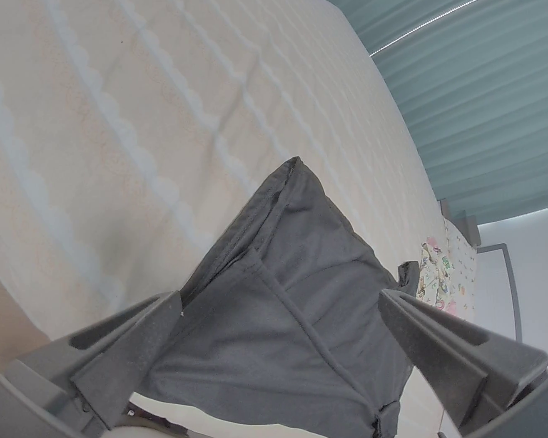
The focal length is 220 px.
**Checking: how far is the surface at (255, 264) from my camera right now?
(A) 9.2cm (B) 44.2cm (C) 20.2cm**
C

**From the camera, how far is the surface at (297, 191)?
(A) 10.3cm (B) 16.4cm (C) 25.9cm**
C

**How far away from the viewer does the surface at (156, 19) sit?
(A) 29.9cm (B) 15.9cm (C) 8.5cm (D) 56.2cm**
B

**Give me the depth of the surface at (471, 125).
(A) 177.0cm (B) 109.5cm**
B

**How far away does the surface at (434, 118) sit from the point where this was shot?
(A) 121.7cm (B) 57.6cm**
A

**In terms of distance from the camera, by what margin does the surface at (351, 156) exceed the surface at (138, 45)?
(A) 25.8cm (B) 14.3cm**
A

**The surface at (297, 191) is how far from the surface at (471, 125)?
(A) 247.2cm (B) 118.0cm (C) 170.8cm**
C

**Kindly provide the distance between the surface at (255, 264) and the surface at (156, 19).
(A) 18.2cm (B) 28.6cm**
B

